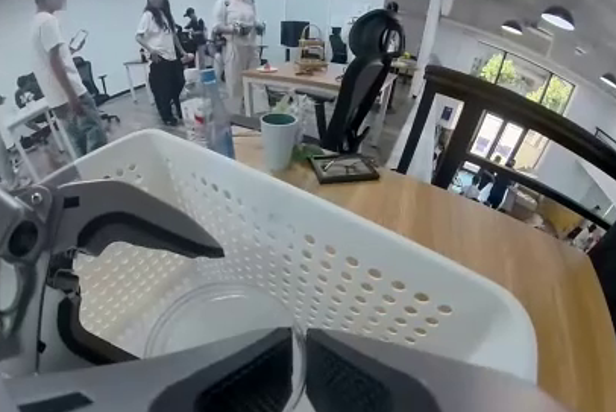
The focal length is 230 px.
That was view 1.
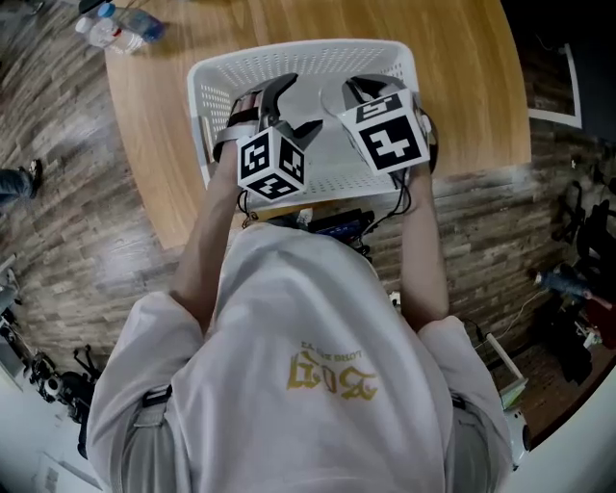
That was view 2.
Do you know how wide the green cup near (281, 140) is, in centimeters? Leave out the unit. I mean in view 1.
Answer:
8.3
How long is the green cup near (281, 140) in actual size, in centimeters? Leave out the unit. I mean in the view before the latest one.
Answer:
14.0
